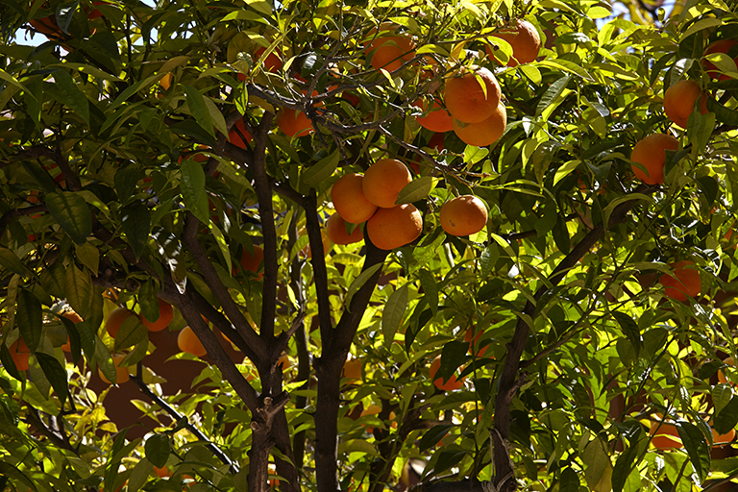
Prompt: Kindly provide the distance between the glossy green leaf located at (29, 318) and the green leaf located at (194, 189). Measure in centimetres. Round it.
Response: ~33 centimetres

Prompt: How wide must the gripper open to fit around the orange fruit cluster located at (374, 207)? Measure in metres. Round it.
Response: ~0.13 metres

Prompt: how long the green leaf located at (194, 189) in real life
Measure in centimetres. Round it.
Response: ~8 centimetres

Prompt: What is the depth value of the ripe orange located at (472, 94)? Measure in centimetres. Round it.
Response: ~123 centimetres

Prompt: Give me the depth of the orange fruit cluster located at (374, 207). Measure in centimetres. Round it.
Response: ~143 centimetres

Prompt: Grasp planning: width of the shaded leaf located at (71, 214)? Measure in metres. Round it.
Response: ~0.04 metres

